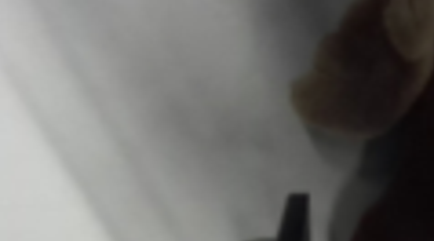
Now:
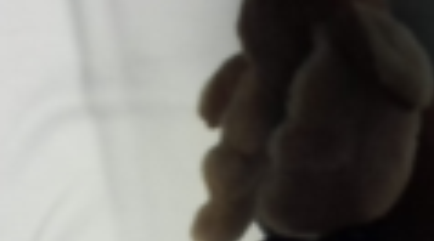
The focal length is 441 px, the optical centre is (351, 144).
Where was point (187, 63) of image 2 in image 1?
out of view
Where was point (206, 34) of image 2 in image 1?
out of view
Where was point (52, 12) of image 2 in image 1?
out of view
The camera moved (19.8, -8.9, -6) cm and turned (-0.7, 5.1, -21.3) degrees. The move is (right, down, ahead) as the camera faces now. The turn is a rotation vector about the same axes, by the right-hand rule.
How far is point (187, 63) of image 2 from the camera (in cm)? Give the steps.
Same point in image 1: out of view, so can't triangulate
Depth ≈ 22.8 cm
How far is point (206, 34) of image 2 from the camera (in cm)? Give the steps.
Same point in image 1: out of view, so can't triangulate
Depth ≈ 22.4 cm
